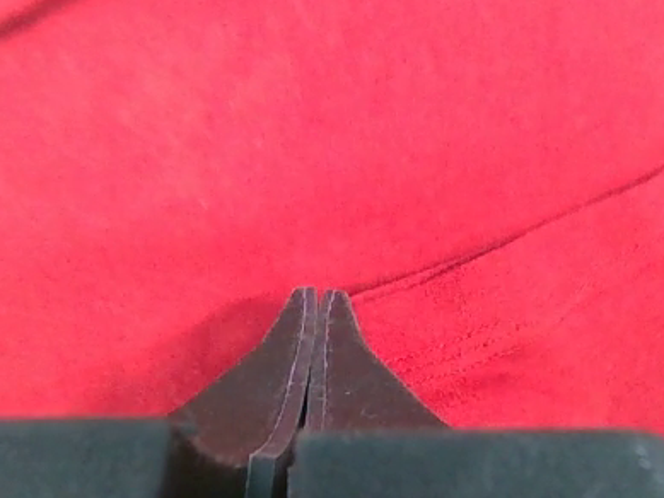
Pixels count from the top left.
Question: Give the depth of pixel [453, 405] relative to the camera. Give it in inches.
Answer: 6.9 inches.

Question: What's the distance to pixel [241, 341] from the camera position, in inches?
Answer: 6.6 inches.

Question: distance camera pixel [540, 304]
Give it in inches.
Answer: 7.3 inches.

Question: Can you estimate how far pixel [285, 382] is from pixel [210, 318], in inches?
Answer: 3.0 inches.

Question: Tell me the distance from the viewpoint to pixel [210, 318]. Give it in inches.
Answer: 6.5 inches.

